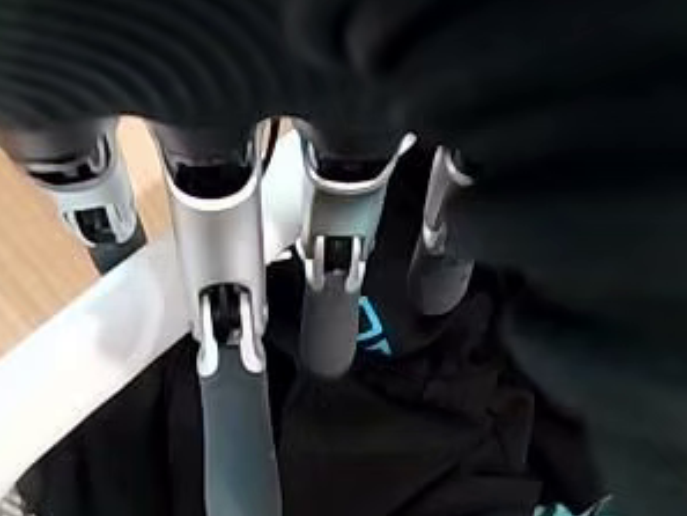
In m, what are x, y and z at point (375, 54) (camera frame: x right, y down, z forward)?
(0.003, -0.017, 0.069)

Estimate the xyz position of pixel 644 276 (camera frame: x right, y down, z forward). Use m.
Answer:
(0.023, 0.002, 0.059)

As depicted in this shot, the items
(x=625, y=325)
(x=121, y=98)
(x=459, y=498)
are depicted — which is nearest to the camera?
(x=625, y=325)

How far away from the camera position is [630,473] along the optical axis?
6.5 centimetres

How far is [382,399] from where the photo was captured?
260mm

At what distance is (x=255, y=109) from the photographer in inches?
3.33

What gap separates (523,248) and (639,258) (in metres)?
0.010

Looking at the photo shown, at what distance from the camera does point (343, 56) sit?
0.072 meters

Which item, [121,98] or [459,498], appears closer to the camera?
[121,98]

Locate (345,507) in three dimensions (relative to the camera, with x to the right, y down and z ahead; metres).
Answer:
(0.001, 0.092, 0.255)

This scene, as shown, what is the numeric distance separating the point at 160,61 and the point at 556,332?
0.154 feet

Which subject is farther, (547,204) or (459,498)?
(459,498)

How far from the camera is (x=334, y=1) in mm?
66

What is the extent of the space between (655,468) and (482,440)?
22.6 centimetres

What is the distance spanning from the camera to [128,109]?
0.274 feet

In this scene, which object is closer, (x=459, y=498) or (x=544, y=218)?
(x=544, y=218)

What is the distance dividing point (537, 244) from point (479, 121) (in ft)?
0.038

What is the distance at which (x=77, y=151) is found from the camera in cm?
12.4

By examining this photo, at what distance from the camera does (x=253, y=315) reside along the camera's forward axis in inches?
5.14

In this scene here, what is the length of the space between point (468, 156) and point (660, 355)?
24 millimetres

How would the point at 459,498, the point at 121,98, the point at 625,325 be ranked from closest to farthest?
the point at 625,325 → the point at 121,98 → the point at 459,498

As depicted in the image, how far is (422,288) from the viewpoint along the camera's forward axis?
0.165 metres
